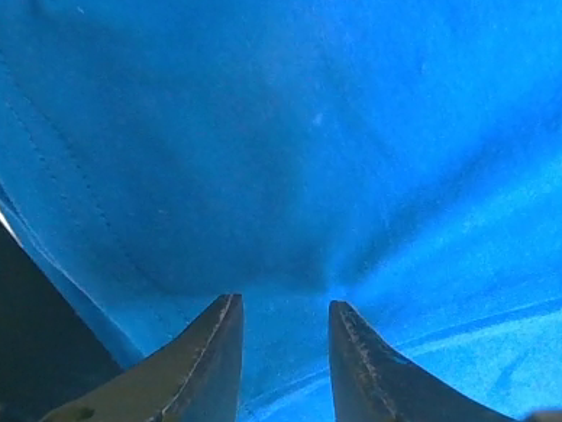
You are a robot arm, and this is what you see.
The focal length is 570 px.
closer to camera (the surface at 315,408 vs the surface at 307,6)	The surface at 307,6
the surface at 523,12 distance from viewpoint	11.4 centimeters
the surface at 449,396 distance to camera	8.2 centimeters
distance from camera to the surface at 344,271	14.8 centimeters
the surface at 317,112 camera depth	12.7 centimeters
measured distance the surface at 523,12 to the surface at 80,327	13.0 centimeters
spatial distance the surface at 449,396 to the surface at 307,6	7.8 centimeters
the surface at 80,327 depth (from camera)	15.2 centimeters
